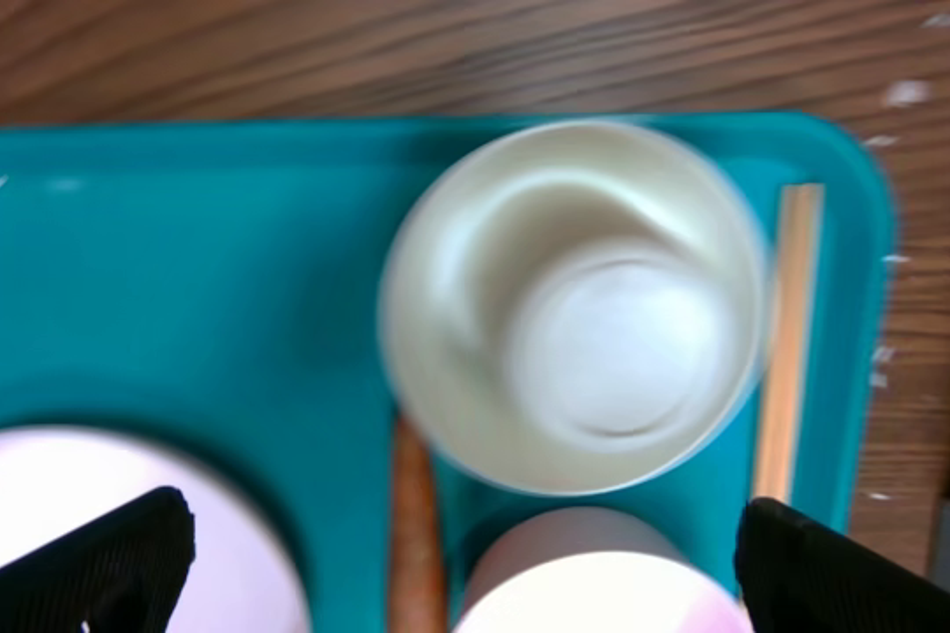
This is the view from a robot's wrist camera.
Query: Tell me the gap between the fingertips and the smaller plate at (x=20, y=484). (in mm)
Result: 233 millimeters
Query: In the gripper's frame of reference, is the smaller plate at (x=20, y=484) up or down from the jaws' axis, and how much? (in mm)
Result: down: 93 millimeters
